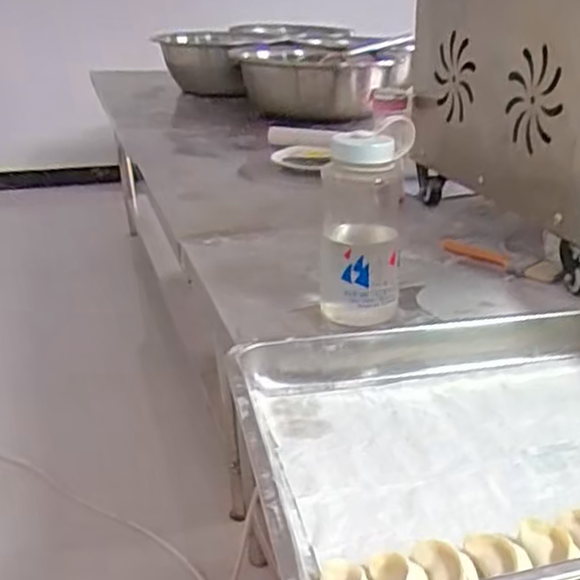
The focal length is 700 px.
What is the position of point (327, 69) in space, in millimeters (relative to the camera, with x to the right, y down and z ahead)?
(116, -575, 2009)

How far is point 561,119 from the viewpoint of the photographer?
83.3 cm

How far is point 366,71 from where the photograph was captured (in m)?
1.988

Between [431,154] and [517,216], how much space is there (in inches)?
7.94

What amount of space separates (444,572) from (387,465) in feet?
0.443

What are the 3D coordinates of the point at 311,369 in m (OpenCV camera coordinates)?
(0.023, 0.077, 0.658)

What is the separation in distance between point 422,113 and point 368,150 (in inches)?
20.79

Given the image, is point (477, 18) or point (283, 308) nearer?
point (283, 308)

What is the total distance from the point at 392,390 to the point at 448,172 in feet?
2.194

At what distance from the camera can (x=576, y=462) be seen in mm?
536

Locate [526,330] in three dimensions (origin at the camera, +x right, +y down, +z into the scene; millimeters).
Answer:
(244, 42, 693)

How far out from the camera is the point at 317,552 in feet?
1.504

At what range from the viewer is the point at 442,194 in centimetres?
129.3

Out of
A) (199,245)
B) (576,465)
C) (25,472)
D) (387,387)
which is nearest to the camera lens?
(576,465)

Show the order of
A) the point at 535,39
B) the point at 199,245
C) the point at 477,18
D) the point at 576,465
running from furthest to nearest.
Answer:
the point at 199,245 → the point at 477,18 → the point at 535,39 → the point at 576,465

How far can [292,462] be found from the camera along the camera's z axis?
552 millimetres

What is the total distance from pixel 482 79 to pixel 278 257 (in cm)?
38.0

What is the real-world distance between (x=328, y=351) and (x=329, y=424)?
0.084m

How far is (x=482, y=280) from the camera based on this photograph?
93.7 cm

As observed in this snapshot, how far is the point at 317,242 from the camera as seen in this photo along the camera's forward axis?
41.50 inches

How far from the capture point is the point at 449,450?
56.0cm

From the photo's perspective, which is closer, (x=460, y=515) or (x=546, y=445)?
(x=460, y=515)
